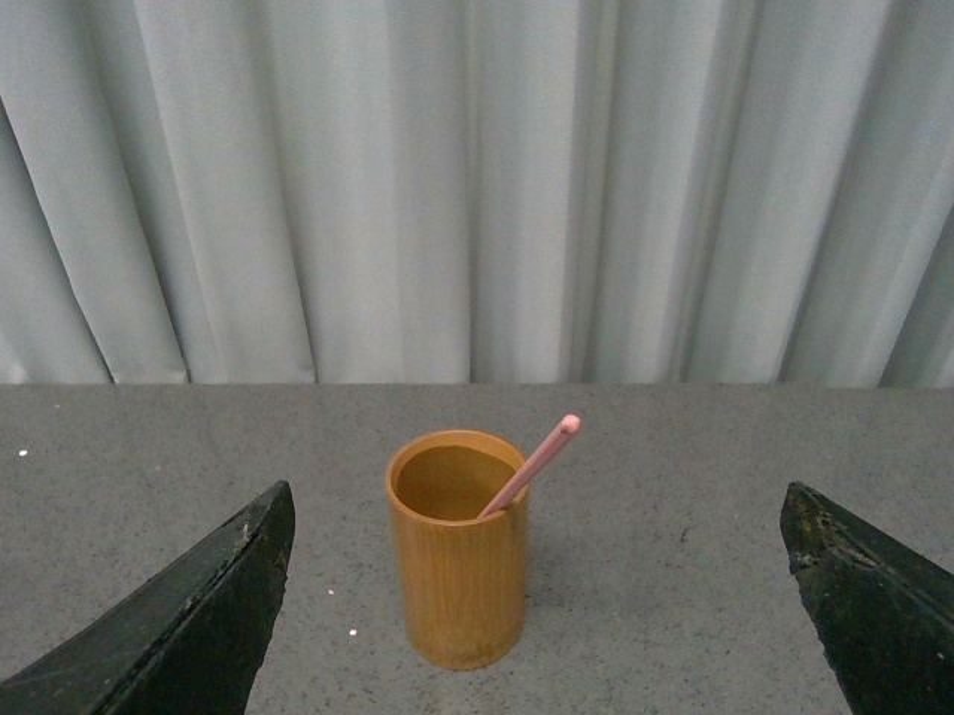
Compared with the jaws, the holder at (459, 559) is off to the left.
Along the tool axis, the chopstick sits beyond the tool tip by 0.139 metres.
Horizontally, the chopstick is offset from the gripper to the right.
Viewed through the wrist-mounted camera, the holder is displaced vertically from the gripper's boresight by 0.183 metres down.
